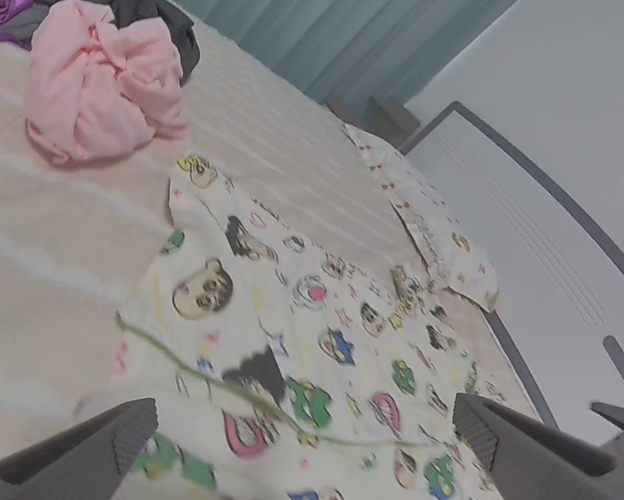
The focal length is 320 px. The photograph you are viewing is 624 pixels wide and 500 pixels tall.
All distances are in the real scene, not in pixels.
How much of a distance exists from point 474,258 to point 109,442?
884 mm

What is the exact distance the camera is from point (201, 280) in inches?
9.09

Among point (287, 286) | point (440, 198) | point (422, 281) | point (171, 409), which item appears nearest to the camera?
point (171, 409)

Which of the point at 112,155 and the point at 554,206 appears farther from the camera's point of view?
the point at 554,206

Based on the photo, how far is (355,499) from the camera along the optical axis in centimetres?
19.6

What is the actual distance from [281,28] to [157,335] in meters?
1.47

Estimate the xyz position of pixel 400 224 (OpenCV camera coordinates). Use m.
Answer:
(0.232, -0.068, 0.822)

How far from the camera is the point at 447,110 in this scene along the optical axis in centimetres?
138.4

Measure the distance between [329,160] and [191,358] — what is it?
64.9cm

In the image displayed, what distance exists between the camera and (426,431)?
310mm

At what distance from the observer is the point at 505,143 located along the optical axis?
1111 millimetres

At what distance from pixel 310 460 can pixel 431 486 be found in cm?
16.4

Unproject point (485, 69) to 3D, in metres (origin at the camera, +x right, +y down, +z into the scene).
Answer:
(0.846, -0.868, 1.308)

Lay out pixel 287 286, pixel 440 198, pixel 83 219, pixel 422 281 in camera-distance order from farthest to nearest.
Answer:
pixel 440 198 → pixel 422 281 → pixel 287 286 → pixel 83 219

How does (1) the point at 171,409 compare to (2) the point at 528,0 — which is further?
(2) the point at 528,0

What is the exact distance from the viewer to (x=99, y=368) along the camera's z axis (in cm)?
14.9

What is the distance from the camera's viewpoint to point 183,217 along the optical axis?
24.7 cm

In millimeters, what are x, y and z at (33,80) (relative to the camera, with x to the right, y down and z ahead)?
(-206, -126, 169)

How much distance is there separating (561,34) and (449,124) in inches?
27.29

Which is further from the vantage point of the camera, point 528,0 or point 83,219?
point 528,0

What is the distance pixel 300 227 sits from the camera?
1.373 ft

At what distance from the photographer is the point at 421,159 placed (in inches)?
54.83

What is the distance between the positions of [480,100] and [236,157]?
1.34 meters
